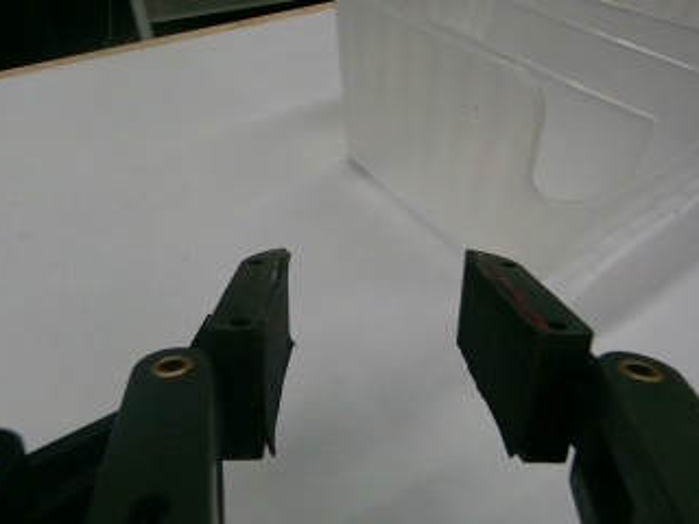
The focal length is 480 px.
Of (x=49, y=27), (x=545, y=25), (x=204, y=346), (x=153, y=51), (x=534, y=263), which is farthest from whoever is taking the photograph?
(x=49, y=27)

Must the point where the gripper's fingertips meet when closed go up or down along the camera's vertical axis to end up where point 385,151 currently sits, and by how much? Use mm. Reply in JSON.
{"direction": "up", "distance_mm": 60}

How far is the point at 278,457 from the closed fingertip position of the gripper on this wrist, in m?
0.07

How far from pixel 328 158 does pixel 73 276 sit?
0.14m

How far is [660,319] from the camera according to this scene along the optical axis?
0.20 m

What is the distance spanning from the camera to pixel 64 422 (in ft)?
0.51

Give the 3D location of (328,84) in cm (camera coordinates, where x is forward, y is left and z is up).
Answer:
(32.7, 1.5, 12.3)

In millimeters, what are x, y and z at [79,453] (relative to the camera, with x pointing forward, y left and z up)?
(64, 38, -27)

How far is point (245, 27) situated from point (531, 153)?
33.0 centimetres

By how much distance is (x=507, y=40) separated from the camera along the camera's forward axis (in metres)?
0.27

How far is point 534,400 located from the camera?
75 mm

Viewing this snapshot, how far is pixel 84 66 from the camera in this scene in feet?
1.11

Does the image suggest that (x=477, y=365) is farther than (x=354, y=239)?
No

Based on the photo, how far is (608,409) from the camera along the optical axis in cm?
6.4

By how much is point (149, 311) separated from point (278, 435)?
0.08 m

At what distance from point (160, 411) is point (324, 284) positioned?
0.473 feet

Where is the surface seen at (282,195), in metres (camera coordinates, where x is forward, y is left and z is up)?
(0.243, 0.035, 0.034)

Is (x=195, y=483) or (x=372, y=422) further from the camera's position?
(x=372, y=422)

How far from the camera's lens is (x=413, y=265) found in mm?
213

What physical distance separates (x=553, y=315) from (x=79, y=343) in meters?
0.17

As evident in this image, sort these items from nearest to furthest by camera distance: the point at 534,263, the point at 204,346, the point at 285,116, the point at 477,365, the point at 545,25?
the point at 204,346, the point at 477,365, the point at 534,263, the point at 545,25, the point at 285,116

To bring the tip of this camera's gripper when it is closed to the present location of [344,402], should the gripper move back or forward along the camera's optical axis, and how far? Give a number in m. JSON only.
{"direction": "forward", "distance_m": 0.052}

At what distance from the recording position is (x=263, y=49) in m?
0.36

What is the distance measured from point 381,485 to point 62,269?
16.2 cm

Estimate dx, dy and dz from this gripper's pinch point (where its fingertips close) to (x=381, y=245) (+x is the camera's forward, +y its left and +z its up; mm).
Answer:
(107, -10, 15)

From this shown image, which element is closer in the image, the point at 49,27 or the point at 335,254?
the point at 335,254

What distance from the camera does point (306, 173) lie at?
25.7 cm
